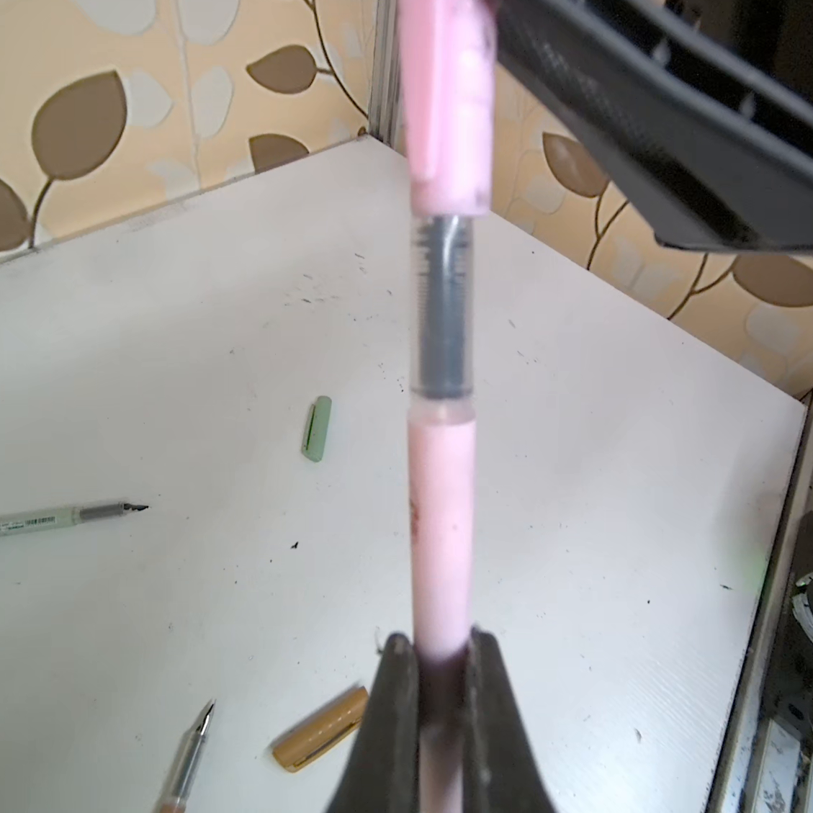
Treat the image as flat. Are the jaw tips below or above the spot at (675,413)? below
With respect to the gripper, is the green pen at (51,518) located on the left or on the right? left
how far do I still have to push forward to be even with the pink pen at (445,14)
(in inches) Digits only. 0.7
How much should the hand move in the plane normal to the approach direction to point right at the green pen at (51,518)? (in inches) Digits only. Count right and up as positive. [-10.3, -5.2]
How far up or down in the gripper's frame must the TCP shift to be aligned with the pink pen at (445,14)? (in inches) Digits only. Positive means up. 4.0
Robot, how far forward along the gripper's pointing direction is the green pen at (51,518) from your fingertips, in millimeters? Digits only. 188
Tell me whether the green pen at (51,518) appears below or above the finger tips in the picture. above
